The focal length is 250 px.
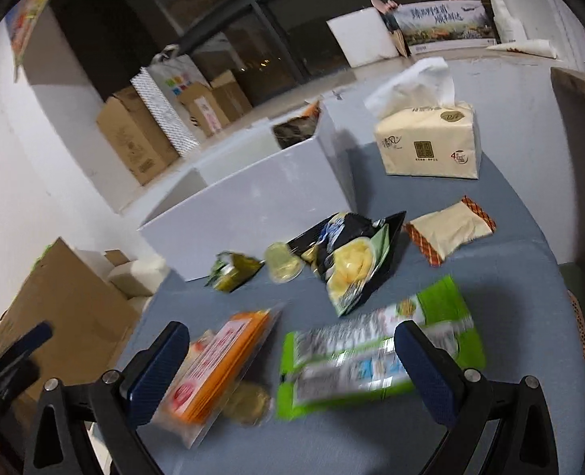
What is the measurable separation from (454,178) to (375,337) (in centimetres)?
23.2

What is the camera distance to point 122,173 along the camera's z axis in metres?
0.85

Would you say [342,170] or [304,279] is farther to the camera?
[342,170]

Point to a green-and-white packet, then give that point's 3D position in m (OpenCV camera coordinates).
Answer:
(374,348), at (0.056, 0.074, 0.148)

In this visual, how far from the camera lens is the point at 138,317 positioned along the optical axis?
834 mm

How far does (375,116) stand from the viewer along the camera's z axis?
0.951 ft

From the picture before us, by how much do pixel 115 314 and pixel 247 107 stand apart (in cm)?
98.3

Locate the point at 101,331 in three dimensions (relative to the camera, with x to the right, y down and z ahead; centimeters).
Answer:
(-71.8, 34.1, 67.4)

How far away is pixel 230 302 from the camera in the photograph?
0.29m

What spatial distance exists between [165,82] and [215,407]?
999mm

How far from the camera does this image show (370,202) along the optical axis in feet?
0.99

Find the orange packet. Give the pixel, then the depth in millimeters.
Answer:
(217,360), 176 millimeters

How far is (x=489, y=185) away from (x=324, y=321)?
0.818 feet

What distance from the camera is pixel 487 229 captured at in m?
0.17

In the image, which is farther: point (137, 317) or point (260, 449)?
point (137, 317)

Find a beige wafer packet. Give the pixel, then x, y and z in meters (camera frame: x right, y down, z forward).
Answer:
[451,228], at (0.144, -0.010, 0.191)

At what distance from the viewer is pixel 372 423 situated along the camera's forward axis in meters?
0.12

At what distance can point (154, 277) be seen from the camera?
2.838 feet

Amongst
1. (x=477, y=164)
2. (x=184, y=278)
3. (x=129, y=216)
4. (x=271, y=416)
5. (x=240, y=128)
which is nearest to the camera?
(x=271, y=416)

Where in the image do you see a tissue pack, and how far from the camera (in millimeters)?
[430, 139], 244 millimeters

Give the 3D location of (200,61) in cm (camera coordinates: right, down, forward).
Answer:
(-40.5, -80.3, 85.2)
